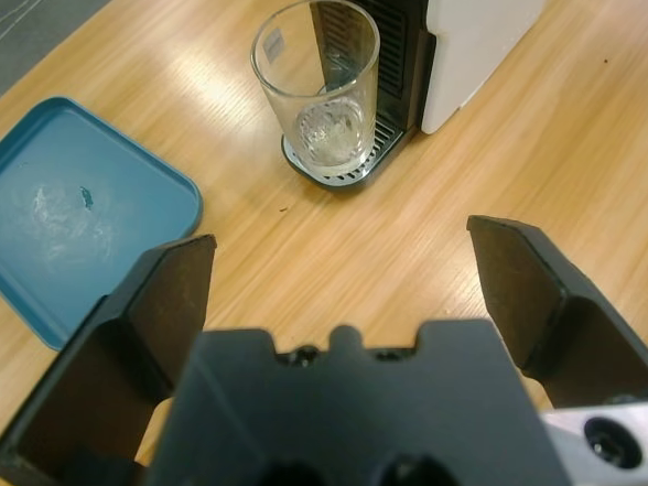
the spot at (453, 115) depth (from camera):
11 inches
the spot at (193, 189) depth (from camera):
11 inches
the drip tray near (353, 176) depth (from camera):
10 inches
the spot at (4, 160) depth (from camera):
13 inches
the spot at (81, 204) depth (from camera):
12 inches
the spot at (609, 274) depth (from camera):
9 inches
